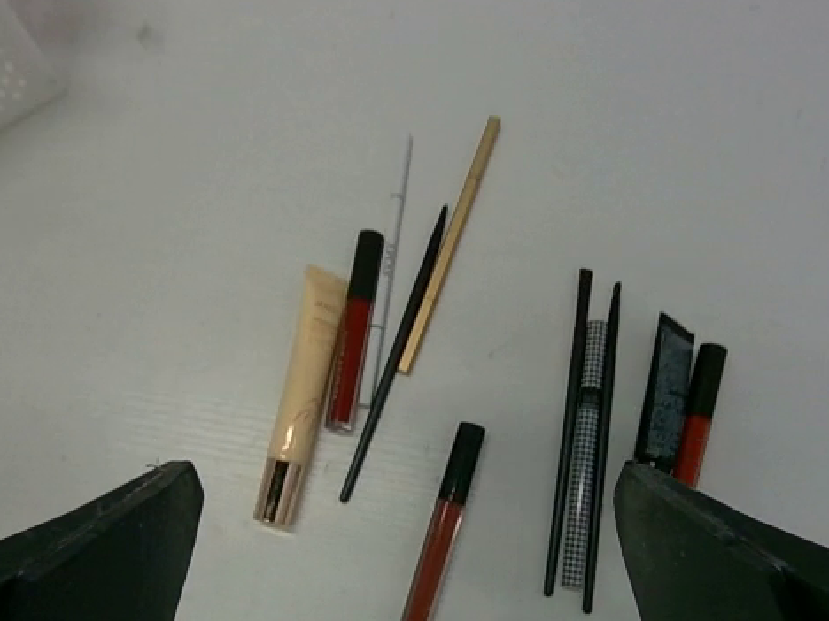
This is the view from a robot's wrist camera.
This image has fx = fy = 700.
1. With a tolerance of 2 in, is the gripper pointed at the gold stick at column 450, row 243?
no
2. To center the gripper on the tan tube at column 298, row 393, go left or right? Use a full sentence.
To line up with the tan tube at column 298, row 393, the gripper must shift left.
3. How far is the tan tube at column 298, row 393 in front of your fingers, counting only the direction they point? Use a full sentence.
Counting only the direction the gripper points, the tan tube at column 298, row 393 is ahead of the jaw tips by 127 mm.
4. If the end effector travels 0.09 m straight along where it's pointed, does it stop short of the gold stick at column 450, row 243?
yes
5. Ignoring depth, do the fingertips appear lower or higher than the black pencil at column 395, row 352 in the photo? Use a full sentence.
The fingertips are lower in the photo.
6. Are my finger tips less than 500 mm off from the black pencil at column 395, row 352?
yes
